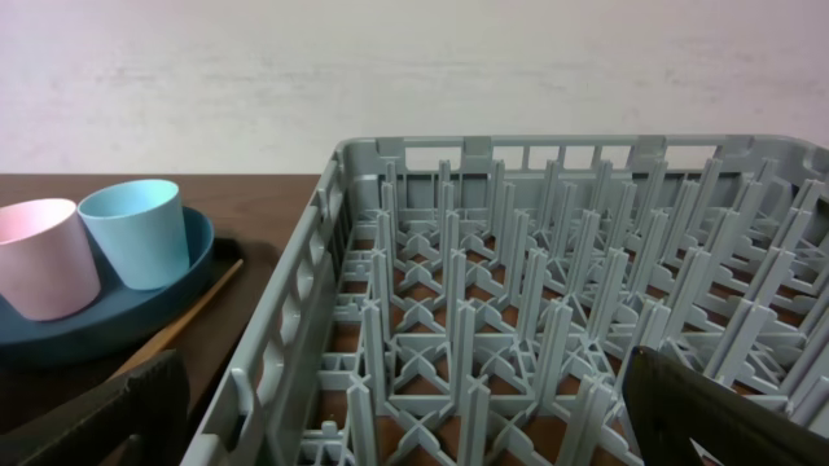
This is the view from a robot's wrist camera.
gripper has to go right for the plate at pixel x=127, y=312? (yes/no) no
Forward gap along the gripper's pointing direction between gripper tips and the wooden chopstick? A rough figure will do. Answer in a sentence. To be level with the wooden chopstick, the gripper must still advance 19 cm.
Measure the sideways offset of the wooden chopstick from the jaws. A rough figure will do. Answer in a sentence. The left-right offset of the wooden chopstick with respect to the end effector is 20 cm left.
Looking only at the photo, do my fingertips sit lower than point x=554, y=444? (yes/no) No.
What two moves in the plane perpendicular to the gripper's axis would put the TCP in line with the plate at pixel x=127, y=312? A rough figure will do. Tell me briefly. It's 21 cm left and 11 cm down.
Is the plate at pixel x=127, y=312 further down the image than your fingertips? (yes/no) No.
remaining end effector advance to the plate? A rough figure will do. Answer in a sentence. The plate lies ahead of the gripper tips, along the gripper axis, by 18 cm.
